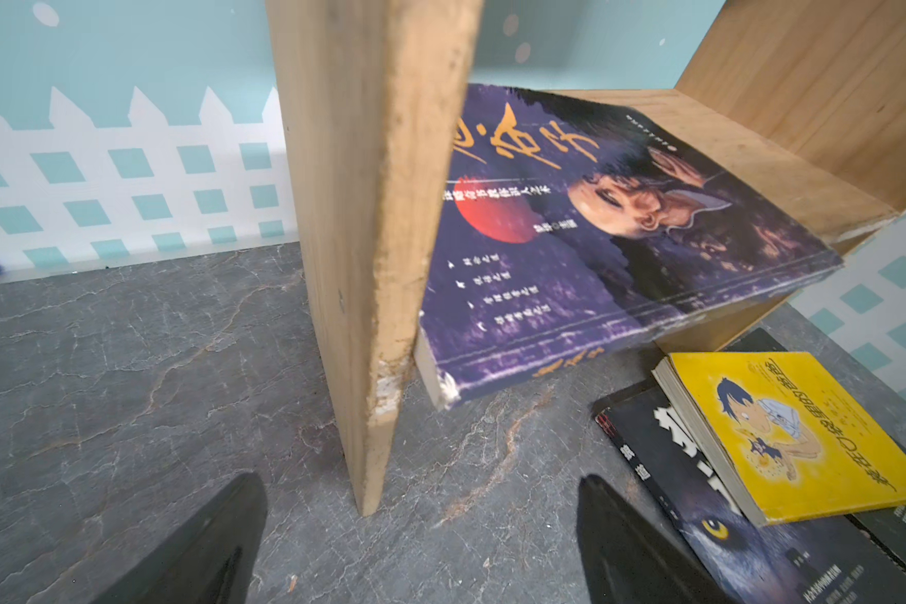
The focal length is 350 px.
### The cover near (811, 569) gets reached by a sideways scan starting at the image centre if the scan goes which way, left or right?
right

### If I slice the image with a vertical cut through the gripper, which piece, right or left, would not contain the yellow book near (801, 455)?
left

